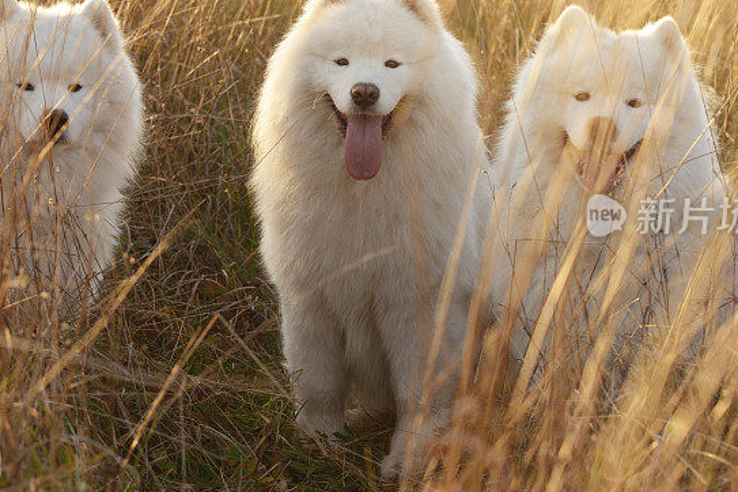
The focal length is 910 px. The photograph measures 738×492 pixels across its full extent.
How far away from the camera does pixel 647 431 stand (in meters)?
2.03

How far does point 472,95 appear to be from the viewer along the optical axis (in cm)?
321

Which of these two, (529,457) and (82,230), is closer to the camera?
(529,457)

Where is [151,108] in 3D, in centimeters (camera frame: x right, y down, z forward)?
(-99, -63, 411)

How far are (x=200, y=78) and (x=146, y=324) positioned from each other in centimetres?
124

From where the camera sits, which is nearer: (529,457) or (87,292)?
(529,457)

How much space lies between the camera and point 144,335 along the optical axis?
3.33 meters

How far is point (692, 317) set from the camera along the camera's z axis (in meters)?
2.52

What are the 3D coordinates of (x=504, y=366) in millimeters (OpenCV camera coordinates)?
(414, 366, 2802)

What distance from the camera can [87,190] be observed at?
306 cm

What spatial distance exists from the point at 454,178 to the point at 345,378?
815 mm

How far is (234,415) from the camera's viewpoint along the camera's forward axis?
2.99m

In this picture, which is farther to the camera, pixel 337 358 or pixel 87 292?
pixel 337 358

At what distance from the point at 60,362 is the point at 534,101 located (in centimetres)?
183

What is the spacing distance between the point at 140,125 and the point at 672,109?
198 centimetres

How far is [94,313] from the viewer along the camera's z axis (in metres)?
2.84

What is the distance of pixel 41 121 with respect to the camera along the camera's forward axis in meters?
2.81

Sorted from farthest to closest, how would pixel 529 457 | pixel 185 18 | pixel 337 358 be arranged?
pixel 185 18, pixel 337 358, pixel 529 457

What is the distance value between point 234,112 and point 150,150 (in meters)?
0.44

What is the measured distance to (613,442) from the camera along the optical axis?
2.09m

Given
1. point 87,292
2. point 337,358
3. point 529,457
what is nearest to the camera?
point 529,457

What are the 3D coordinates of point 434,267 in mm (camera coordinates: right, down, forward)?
(217, 69, 3045)

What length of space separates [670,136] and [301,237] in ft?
4.11
